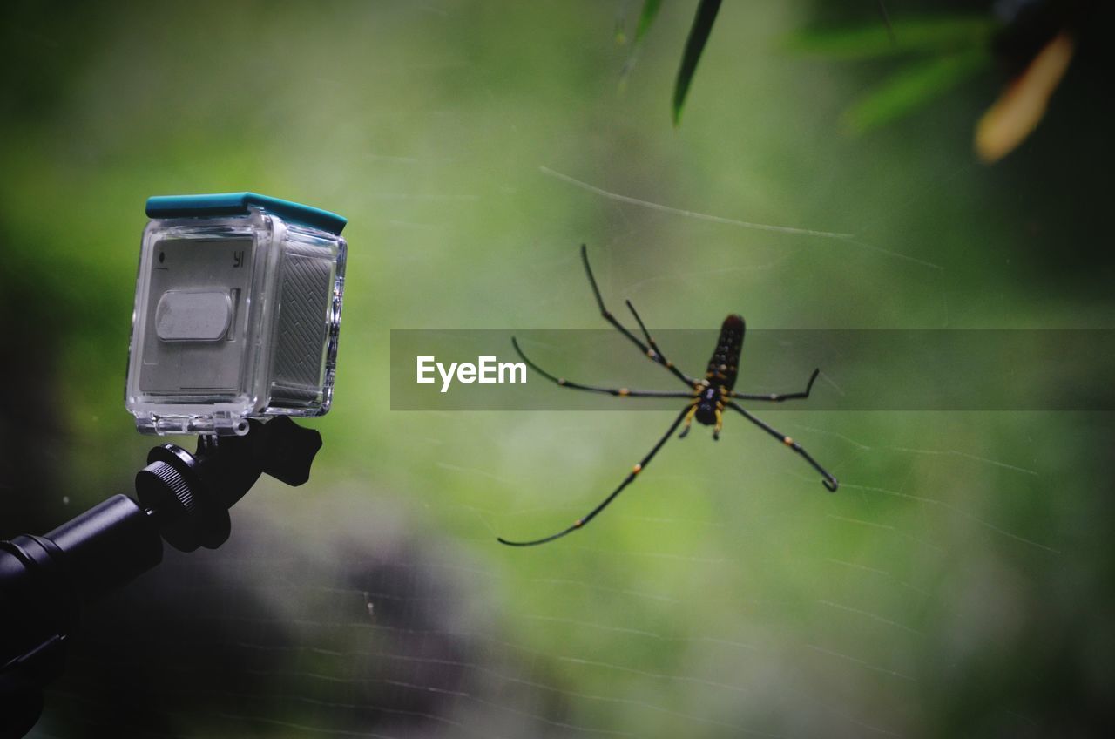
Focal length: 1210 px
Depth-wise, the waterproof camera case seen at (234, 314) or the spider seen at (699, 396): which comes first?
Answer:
the waterproof camera case
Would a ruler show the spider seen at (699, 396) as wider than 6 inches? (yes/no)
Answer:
no
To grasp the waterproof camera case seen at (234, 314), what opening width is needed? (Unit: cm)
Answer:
6.2 centimetres
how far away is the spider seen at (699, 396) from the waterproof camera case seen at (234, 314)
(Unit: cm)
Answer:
17.0 centimetres
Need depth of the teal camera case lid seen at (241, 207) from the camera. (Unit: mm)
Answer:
348 millimetres
